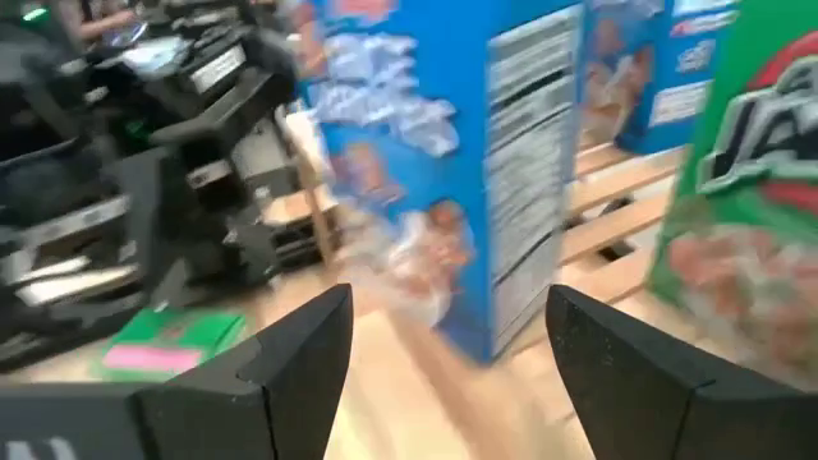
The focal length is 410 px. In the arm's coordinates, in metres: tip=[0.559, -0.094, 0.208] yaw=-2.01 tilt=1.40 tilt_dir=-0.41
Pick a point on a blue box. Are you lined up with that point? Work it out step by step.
Blue box: pixel (481, 166)
Going straight down, the gripper lands at: (465, 403)
Error right in the picture ≈ 0.009 m
Error up in the picture ≈ 0.000 m
Picture right, in the arm's axes = (cos(yaw), sin(yaw)) = (cos(-2.01), sin(-2.01)) = (-0.425, -0.905)
Picture up, in the arm's axes = (-sin(yaw), cos(yaw)) = (0.905, -0.425)
Move = error right · picture right + error up · picture up = 0.009 · (-0.425, -0.905) + 0.000 · (0.905, -0.425) = (-0.004, -0.008) m
New position = tip + move = (0.559, -0.094) + (-0.004, -0.008) = (0.555, -0.102) m
Distance to move = √((-0.004)² + (-0.008)²) = 0.009 m
Lined up (within 0.02 m)? 0.009 < 0.02, so yes
